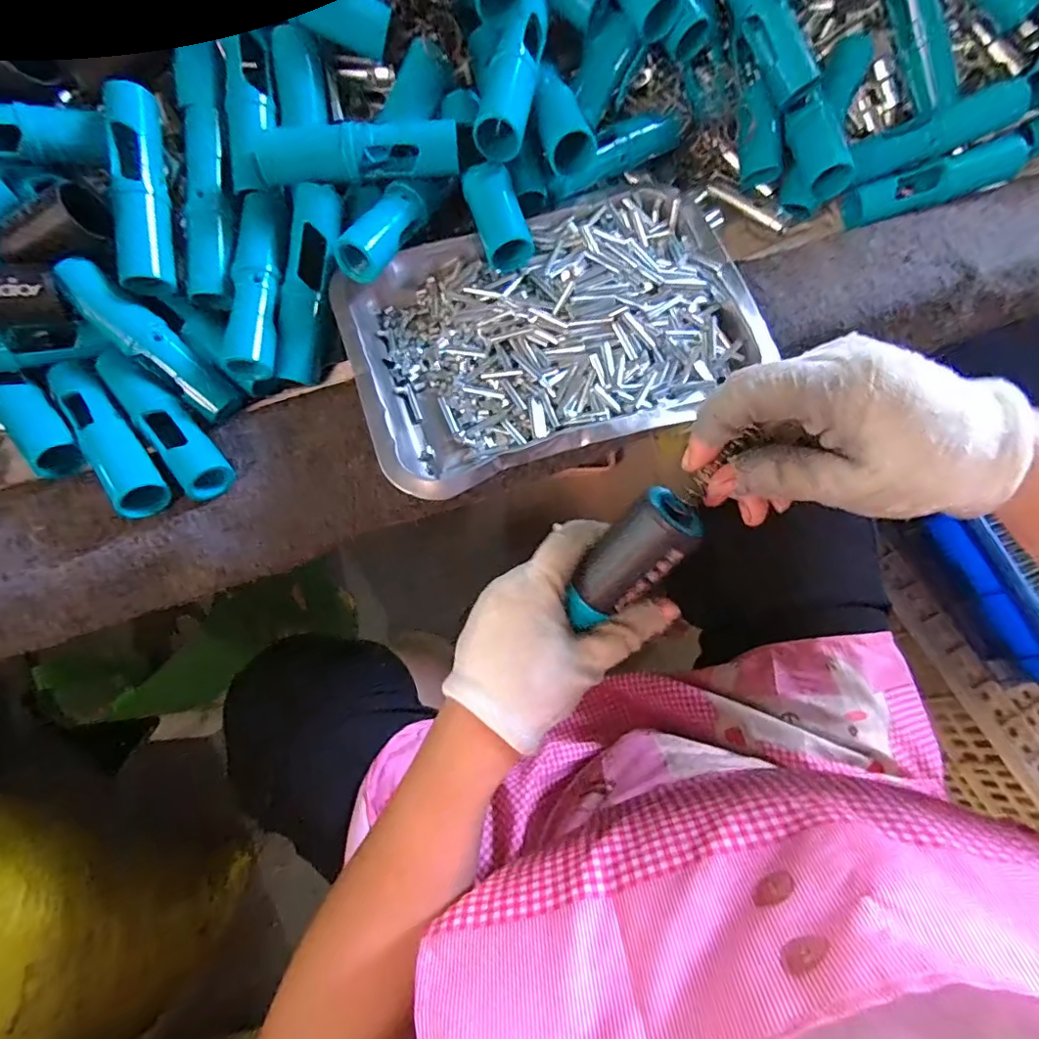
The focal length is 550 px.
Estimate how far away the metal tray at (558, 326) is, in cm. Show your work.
Endpoints: (357, 395), (740, 272)
Actual size ≈ 26.2 cm
Size in the image = √((740 - 357)² + (395 - 272)²) = 402 px
Distance from the camera = focal length · actual size / size in the image = 550 · 26.2 / 402 = 35.8 cm
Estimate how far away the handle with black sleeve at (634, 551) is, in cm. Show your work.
Endpoints: (693, 507), (572, 629)
Actual size ≈ 8.3 cm
Size in the image = √((693 - 572)² + (629 - 507)²) = 172 px
Distance from the camera = focal length · actual size / size in the image = 550 · 8.3 / 172 = 26.5 cm
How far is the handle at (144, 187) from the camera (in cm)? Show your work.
Endpoints: (127, 80), (148, 294)
Actual size ≈ 13.4 cm
Size in the image = √((148 - 127)² + (294 - 80)²) = 215 px
Distance from the camera = focal length · actual size / size in the image = 550 · 13.4 / 215 = 34.3 cm
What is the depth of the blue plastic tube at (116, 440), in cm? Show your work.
Endpoints: (55, 364), (153, 515)
Actual size ≈ 11.3 cm
Size in the image = √((153 - 55)² + (515 - 364)²) = 180 px
Distance from the camera = focal length · actual size / size in the image = 550 · 11.3 / 180 = 34.5 cm
